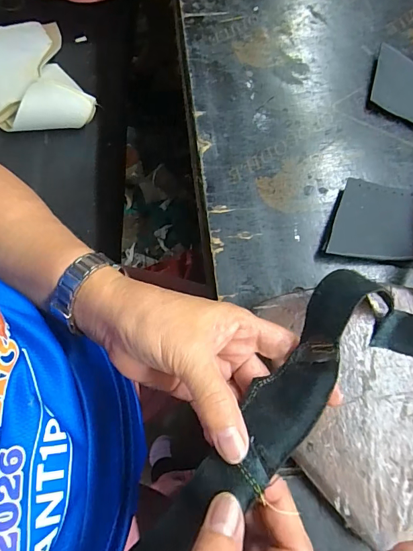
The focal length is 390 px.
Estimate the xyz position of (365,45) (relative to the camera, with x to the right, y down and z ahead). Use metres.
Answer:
(0.168, -0.243, 0.389)

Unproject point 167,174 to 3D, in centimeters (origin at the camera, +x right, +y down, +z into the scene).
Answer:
(-11.4, -29.7, 110.3)

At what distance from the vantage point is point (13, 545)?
0.673ft

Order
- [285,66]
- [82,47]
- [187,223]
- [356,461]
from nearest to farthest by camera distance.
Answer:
[356,461], [285,66], [82,47], [187,223]

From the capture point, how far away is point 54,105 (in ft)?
1.78

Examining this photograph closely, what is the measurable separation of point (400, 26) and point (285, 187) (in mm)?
239

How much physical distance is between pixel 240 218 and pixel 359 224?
100mm

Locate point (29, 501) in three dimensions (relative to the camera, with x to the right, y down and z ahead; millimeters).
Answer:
(-92, 115, 217)

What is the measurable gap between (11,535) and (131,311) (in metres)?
0.12

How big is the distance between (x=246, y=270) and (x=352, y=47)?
27.2 cm

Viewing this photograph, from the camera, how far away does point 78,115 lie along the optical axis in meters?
0.56

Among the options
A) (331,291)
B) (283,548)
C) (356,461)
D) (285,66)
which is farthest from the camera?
(285,66)

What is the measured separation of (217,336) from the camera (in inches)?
9.61

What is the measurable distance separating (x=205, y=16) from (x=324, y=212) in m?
0.25

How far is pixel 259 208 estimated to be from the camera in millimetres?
341

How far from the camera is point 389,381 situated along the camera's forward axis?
11.56 inches

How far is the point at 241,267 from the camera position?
1.079 feet

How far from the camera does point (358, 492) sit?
276mm

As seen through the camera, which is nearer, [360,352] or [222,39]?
[360,352]

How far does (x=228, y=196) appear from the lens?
1.120 ft

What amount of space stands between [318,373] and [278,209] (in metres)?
0.15

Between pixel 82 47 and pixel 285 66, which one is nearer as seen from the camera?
pixel 285 66

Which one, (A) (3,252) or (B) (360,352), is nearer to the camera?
(A) (3,252)
